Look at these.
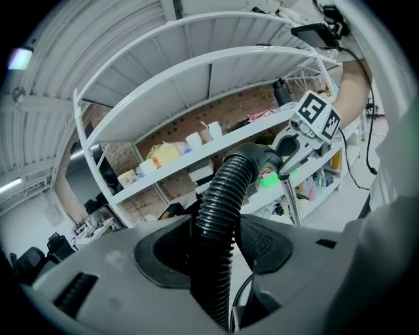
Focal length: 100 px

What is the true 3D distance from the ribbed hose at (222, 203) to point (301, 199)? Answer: 105.6cm
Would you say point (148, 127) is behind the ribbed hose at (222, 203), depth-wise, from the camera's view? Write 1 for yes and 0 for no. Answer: 1
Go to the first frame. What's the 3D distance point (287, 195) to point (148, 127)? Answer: 111.9cm
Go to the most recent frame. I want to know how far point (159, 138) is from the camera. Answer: 100.4cm
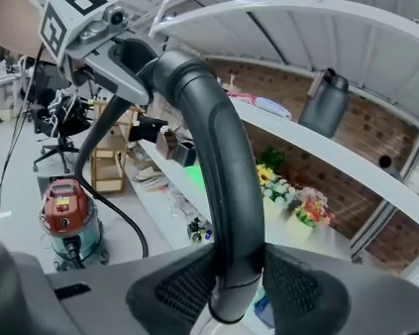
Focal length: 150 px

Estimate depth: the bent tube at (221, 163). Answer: 10.0cm
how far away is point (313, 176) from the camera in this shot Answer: 82.1cm
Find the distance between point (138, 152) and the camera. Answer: 135.2cm
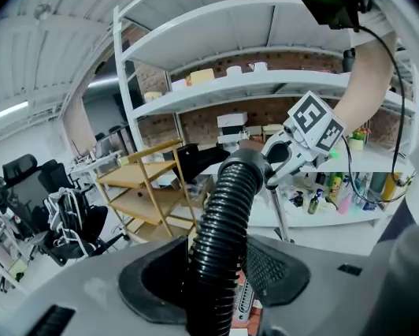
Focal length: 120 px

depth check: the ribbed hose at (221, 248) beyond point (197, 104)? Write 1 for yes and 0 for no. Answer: 0
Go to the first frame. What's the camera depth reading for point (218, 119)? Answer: 100.7cm
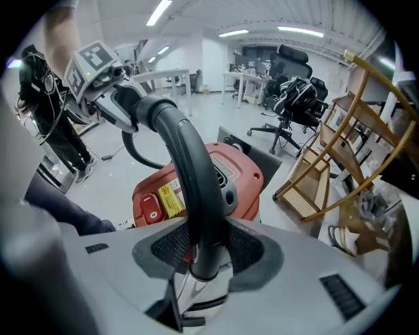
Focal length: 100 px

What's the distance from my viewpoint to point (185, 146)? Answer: 9.7cm
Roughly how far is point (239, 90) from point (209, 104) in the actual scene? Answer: 76.4cm
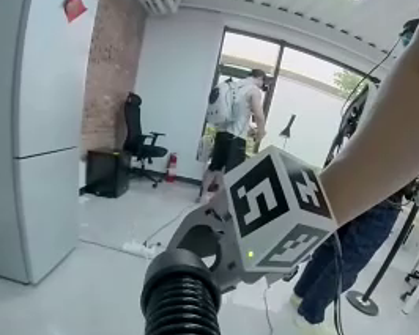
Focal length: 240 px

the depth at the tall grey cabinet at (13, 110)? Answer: 78.2cm
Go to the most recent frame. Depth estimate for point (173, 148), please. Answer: 373.1cm
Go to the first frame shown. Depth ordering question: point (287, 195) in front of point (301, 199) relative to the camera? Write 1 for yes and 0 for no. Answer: 1
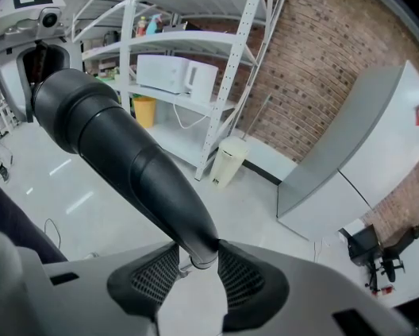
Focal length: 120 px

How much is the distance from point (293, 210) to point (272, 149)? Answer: 67.6cm
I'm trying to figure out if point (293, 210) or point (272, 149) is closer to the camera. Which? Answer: Point (293, 210)
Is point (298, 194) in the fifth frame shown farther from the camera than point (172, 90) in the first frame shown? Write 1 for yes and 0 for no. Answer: 0
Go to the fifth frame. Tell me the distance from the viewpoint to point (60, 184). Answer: 112.4cm
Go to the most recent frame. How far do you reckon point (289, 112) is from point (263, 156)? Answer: 51.7cm
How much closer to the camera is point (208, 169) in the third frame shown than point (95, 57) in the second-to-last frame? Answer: 167.5cm
